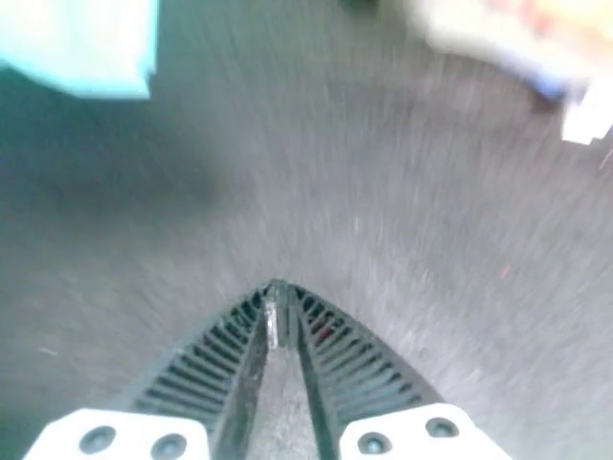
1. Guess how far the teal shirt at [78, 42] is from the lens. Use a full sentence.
In camera coordinates, the teal shirt at [78, 42] has a depth of 168 mm.
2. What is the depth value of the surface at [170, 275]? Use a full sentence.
The camera is separated from the surface at [170, 275] by 176 mm.
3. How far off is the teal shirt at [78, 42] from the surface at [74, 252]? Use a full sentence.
The straight-line distance between the surface at [74, 252] and the teal shirt at [78, 42] is 81 mm.
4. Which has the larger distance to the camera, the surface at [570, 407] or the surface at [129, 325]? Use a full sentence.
Between the surface at [570, 407] and the surface at [129, 325], the more distant from the lens is the surface at [570, 407].
